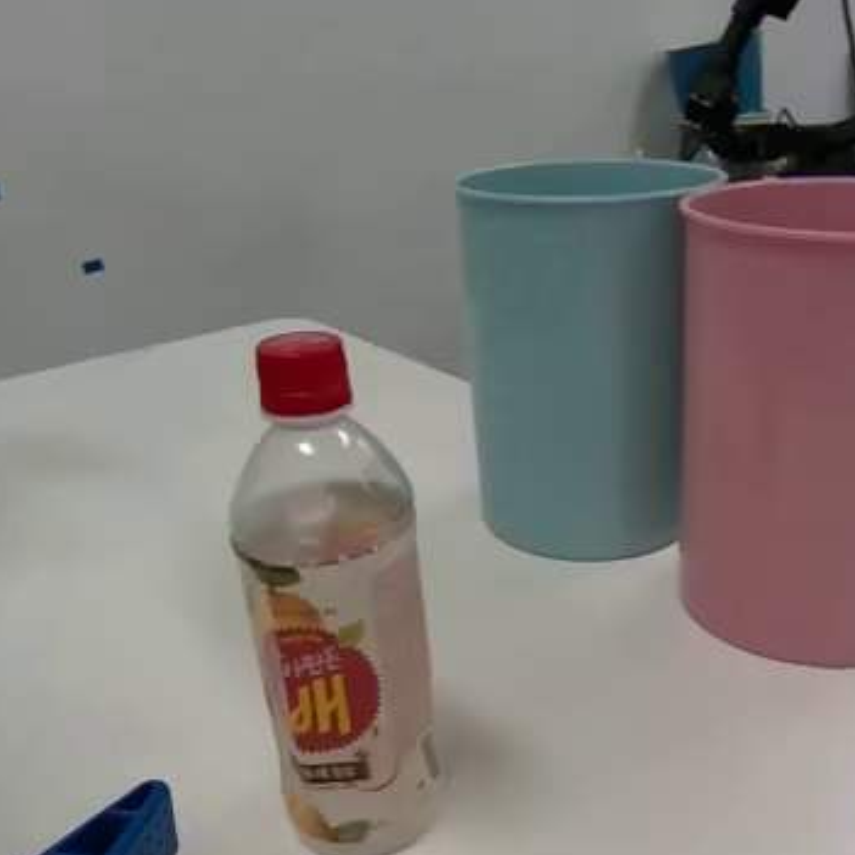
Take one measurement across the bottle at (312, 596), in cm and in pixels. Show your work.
Physical size: about 6.4 cm
Edges: (246, 603), (421, 586)
Apparent size = sqrt((421 - 246)^2 + (603 - 586)^2) = 176 px
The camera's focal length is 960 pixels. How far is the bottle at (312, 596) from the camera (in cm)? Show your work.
Depth = focal length * physical size / apparent size = 960 * 6.4 / 176 = 34.9 cm
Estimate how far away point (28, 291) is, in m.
1.433
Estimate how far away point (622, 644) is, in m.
0.524
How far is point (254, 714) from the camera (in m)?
0.479
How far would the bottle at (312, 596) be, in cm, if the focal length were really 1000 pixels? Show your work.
Depth = focal length * physical size / apparent size = 1000 * 6.4 / 176 = 36.4 cm
